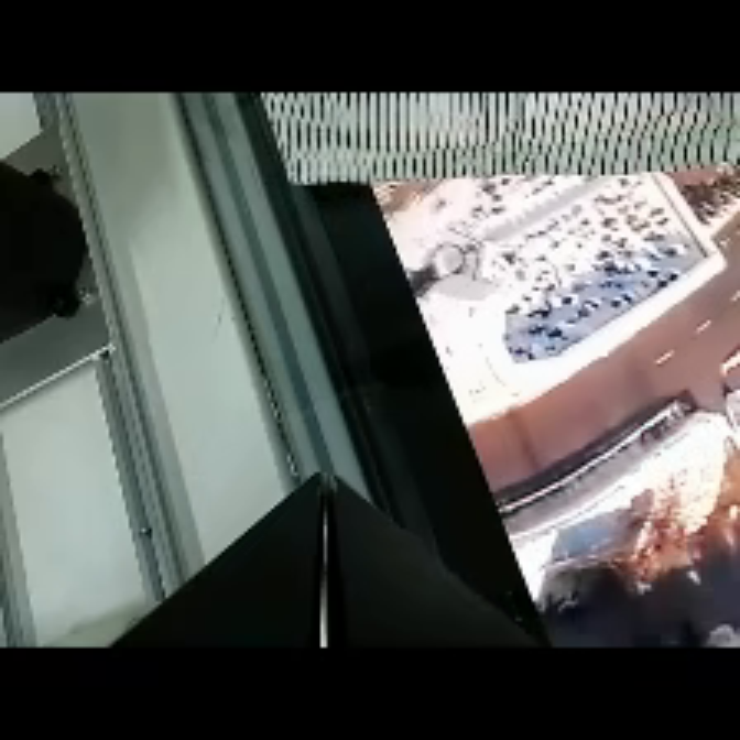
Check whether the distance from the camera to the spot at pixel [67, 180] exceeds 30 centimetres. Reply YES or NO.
YES

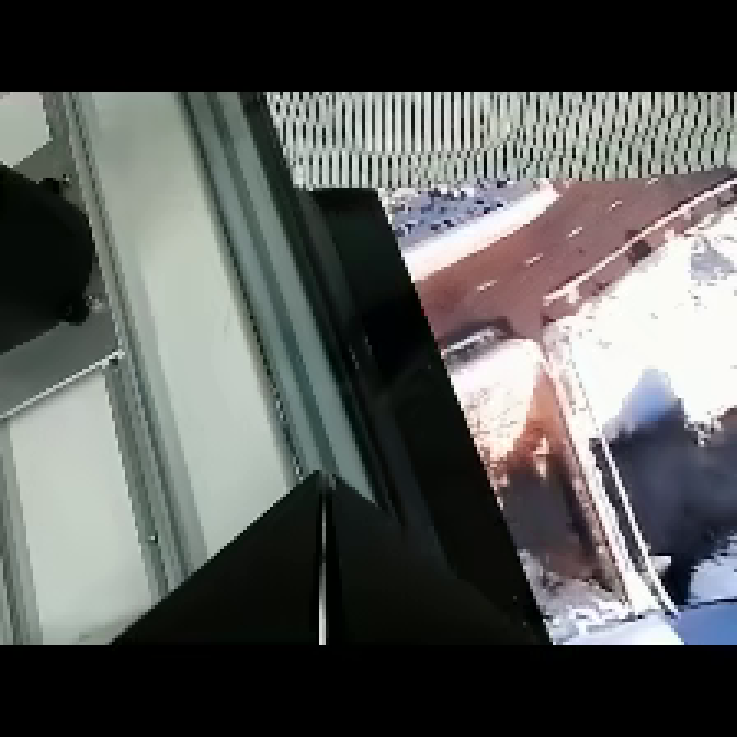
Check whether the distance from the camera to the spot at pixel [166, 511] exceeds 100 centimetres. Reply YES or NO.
NO

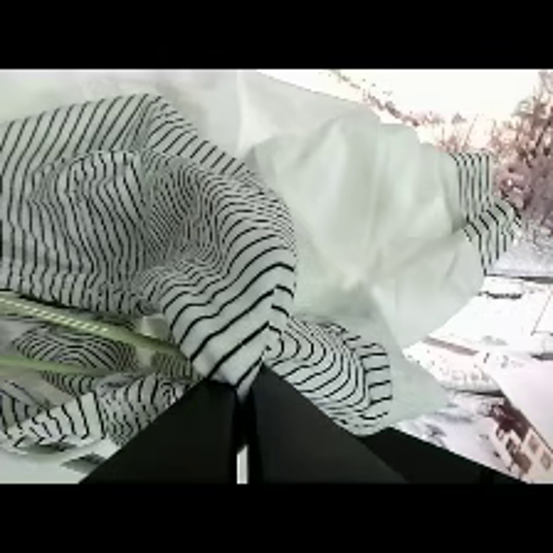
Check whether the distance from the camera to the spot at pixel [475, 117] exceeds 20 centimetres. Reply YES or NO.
YES

